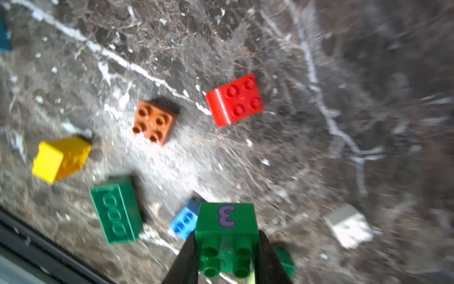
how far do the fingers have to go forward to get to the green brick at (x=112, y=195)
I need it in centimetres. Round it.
6 centimetres
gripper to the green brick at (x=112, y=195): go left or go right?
left
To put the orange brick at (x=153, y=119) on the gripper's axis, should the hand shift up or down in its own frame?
up
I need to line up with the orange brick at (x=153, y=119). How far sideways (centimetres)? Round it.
7 centimetres to the left
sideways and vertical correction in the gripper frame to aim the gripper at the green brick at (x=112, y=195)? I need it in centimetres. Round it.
12 centimetres to the left, 3 centimetres down
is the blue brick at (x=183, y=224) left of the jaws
yes
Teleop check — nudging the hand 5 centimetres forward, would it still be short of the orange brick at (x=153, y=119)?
yes
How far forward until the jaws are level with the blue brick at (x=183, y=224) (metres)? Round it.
0.06 metres
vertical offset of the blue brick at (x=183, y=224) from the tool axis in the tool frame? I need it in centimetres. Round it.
6 centimetres down
